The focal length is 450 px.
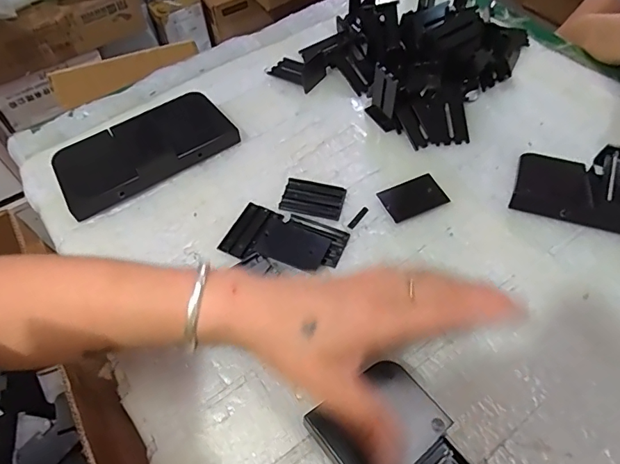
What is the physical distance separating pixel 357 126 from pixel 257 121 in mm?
105

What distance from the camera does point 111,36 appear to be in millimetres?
1452

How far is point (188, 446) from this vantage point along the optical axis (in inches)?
12.00

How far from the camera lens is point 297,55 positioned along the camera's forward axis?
53.5cm

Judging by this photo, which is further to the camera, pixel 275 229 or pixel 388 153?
pixel 388 153

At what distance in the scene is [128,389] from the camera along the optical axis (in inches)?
13.09

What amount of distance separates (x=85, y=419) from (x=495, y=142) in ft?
1.946

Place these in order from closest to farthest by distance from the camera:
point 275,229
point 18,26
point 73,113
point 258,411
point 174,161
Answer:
point 258,411 < point 275,229 < point 174,161 < point 73,113 < point 18,26

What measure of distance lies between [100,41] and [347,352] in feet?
5.030

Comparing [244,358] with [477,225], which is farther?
[477,225]

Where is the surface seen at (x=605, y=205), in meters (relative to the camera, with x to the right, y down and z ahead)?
(0.252, -0.022, 0.386)

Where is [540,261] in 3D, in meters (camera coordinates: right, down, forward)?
(0.189, 0.024, 0.372)

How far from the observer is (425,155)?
1.440 feet

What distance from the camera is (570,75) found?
501 millimetres

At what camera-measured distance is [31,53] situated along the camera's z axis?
4.349ft

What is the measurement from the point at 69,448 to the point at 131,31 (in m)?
1.234

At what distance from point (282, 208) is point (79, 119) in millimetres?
261

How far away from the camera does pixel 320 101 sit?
492 mm

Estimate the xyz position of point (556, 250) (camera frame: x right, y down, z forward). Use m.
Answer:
(0.205, 0.015, 0.377)

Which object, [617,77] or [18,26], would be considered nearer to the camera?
[617,77]

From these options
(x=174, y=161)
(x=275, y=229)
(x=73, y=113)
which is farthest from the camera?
(x=73, y=113)

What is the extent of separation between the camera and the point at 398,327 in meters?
0.250

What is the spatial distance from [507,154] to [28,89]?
4.829 feet
